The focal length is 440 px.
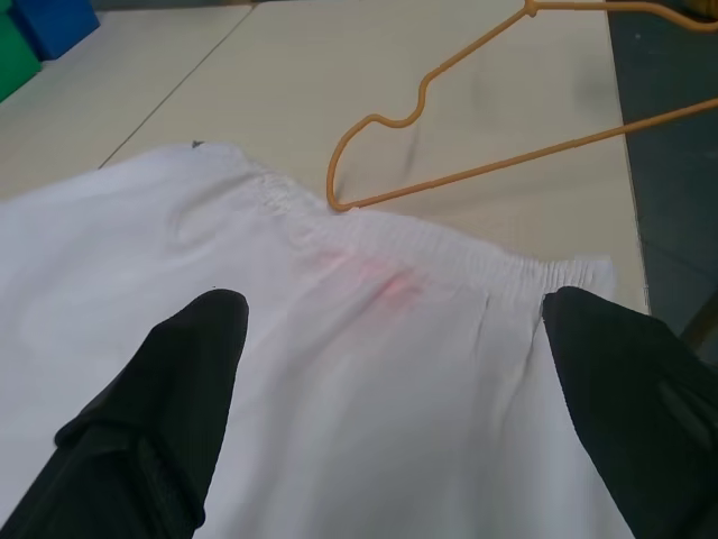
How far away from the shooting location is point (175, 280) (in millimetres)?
220

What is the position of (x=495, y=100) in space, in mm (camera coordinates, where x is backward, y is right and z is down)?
(-303, 95, -119)

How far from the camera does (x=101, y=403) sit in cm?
6.2

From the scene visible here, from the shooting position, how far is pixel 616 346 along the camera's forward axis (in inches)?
2.92

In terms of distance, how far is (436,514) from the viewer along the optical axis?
0.447ft

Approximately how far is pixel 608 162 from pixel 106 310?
0.28 metres

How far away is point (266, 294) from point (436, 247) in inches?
3.17

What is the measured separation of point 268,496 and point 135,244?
0.16m

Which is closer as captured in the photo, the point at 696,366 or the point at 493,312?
the point at 696,366

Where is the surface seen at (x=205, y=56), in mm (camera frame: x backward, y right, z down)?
(-452, -157, -224)

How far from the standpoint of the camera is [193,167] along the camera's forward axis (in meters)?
0.27

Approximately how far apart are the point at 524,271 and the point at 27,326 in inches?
9.24

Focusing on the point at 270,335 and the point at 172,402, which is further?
the point at 270,335

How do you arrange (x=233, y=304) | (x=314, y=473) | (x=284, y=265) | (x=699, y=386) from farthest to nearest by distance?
(x=284, y=265) → (x=314, y=473) → (x=233, y=304) → (x=699, y=386)

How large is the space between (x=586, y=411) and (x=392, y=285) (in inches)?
4.61

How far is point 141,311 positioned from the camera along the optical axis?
0.21m

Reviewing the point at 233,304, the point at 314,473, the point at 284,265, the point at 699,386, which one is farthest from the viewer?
the point at 284,265

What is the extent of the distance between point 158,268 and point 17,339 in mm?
72

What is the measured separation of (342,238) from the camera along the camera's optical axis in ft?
0.71

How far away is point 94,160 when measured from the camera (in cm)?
35.4

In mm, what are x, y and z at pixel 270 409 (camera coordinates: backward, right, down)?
(-164, -32, 51)

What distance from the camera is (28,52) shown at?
1.669 feet

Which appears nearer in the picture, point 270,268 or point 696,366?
point 696,366
